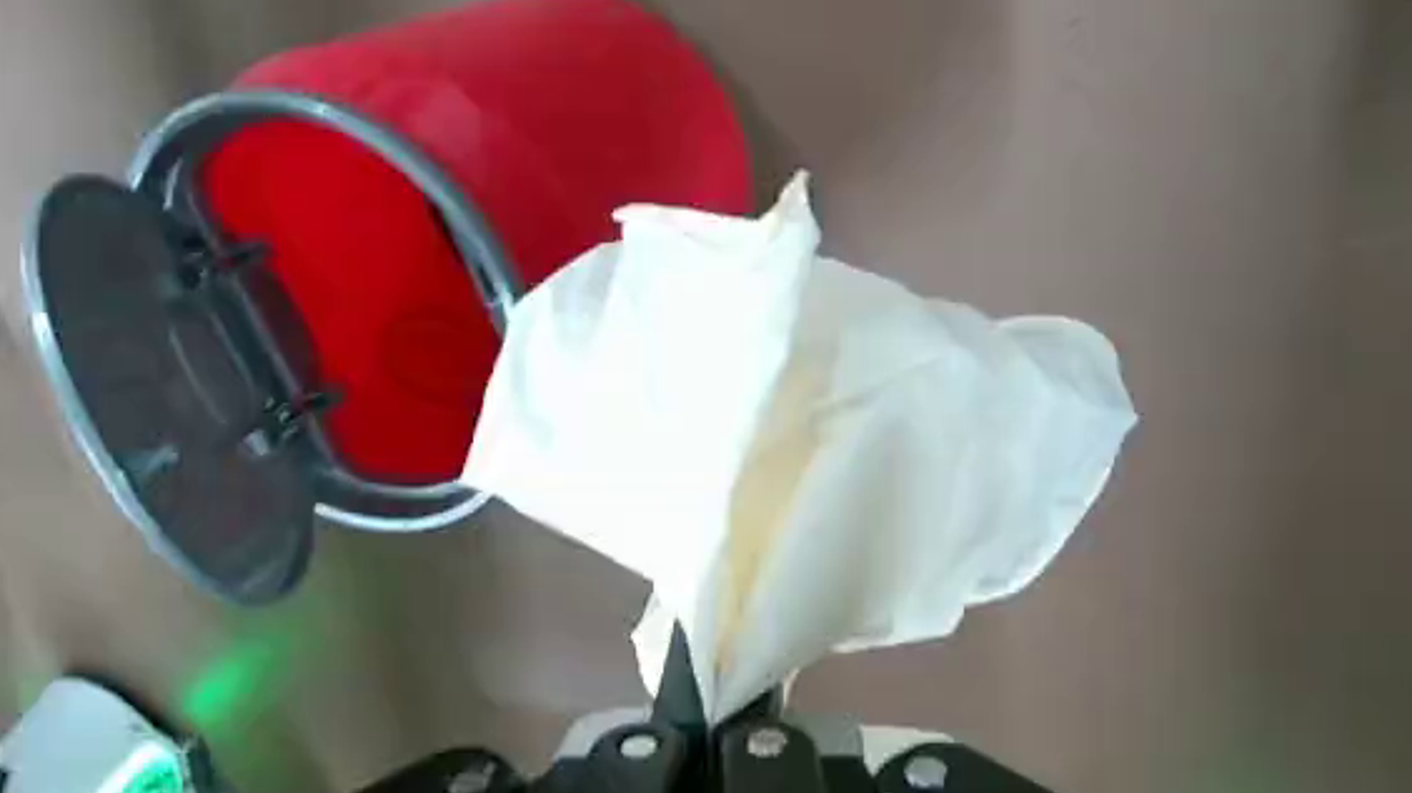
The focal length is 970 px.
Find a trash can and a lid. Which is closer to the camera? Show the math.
Trash can: at (269, 313), depth ≈ 35.6 cm
Lid: at (179, 414), depth ≈ 30.1 cm
Comparison: 30.1 < 35.6
Closer: lid
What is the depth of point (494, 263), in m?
0.295
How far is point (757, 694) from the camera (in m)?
0.124
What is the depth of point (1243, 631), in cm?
51.0
